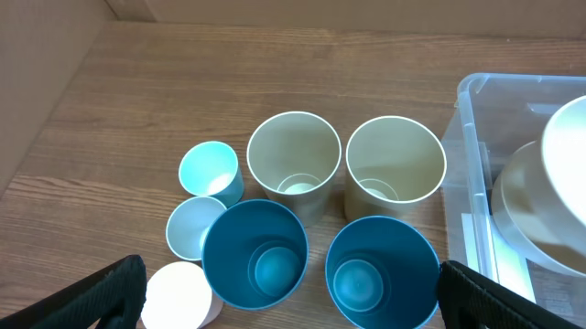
Q: With pixel x increasing to the right, is the image centre's x minus the container at (507, 103)'s x-coordinate negative or positive?
A: negative
Q: With a left-right mirroring error, which side of the gripper would the light-blue cup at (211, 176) show up on in the camera image, left or right?
A: right
